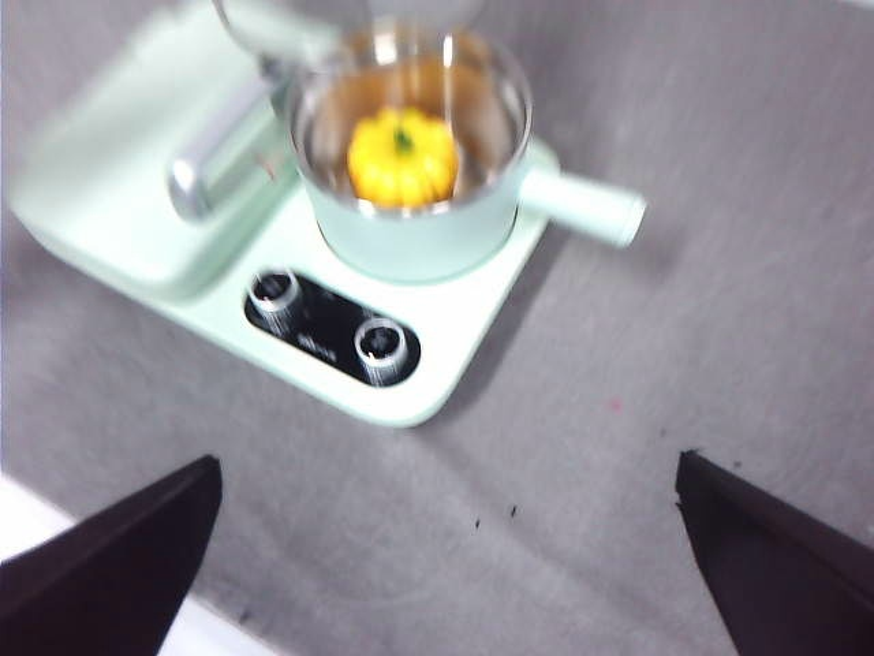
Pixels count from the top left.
How far off is the pumpkin @ (402,155) from the hand's fingertips?
a: 20.0 cm
b: 34.0 cm
b
How far off is the steamer @ (410,243) from the hand's fingertips?
a: 43.5 cm
b: 18.5 cm
c: 28.3 cm
c
